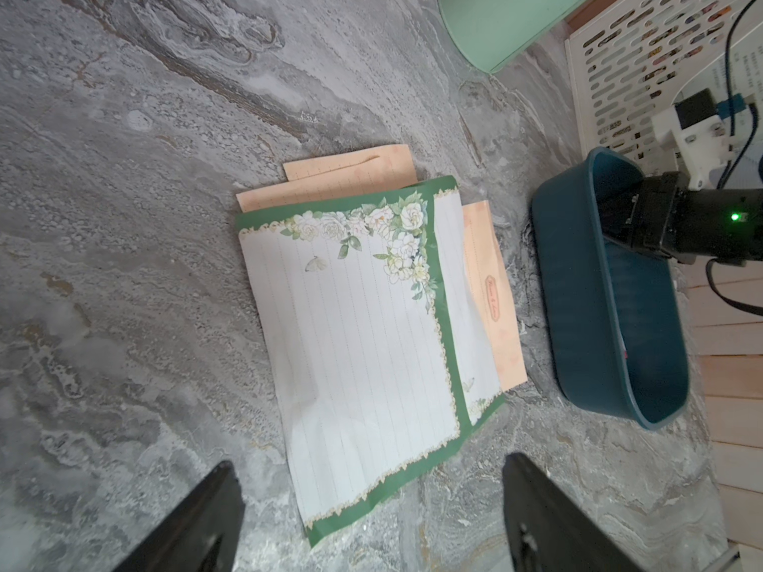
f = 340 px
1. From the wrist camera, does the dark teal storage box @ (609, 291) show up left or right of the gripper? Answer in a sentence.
The dark teal storage box @ (609, 291) lies to the gripper's right.
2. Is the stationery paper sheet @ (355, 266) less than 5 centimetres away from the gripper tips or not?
No.
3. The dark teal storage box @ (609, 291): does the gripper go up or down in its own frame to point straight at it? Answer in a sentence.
In the gripper's own frame, pointing straight at the dark teal storage box @ (609, 291) requires the gripper to move down.
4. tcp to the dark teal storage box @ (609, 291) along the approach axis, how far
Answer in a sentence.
Only counting the approach direction, the dark teal storage box @ (609, 291) is forward of the fingertip plane by 0.183 metres.
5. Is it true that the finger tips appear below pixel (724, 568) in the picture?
No.
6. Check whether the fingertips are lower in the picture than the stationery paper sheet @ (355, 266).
Yes.
